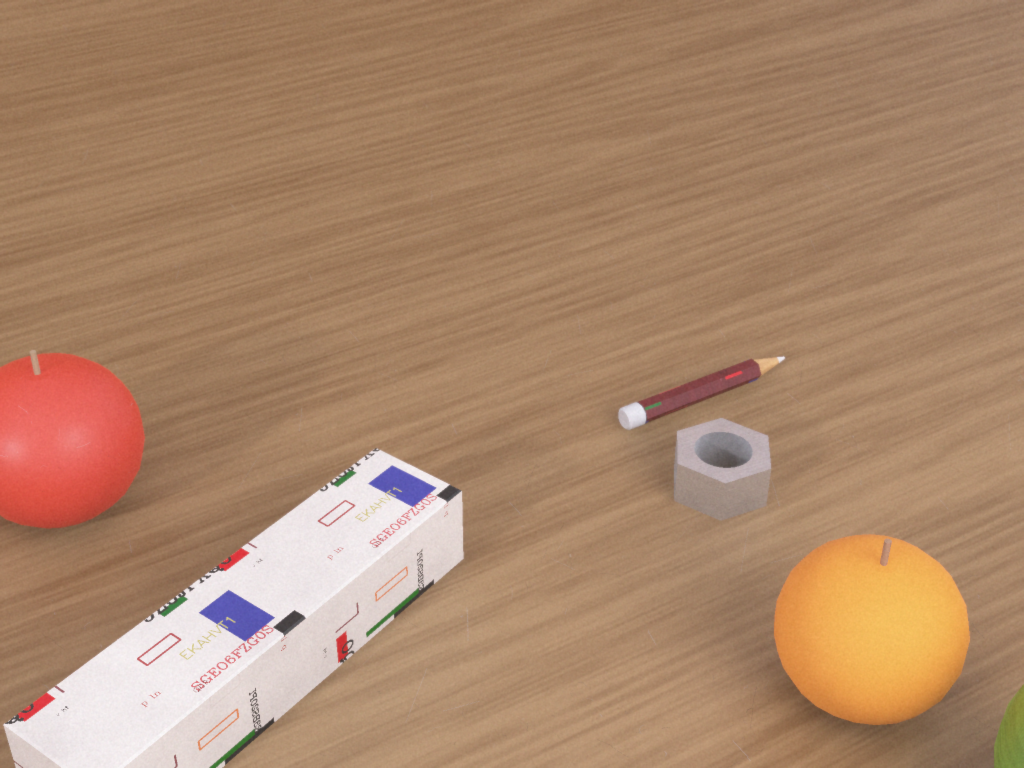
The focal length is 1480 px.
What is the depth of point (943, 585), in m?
0.50
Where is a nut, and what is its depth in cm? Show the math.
Pixel: (718, 483)
Endpoints: (674, 469), (770, 469)
Span in pixels = 770 - 674 = 96 px
Actual span ≈ 3.9 cm
Depth = focal length × actual span / span in pixels = 1480 × 3.9 / 96 = 60.1 cm
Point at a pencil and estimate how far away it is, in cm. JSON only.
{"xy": [694, 392], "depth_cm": 67.4}
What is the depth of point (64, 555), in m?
0.60
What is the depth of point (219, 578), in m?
0.53
